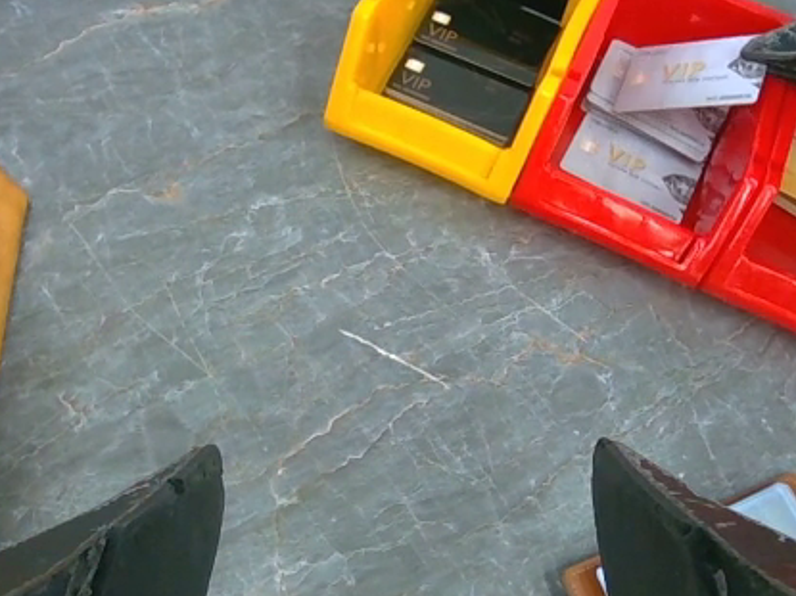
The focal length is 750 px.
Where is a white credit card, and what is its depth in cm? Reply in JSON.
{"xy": [701, 73], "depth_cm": 44.9}
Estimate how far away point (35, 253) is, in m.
0.419
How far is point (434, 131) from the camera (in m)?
0.433
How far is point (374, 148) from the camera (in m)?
0.476
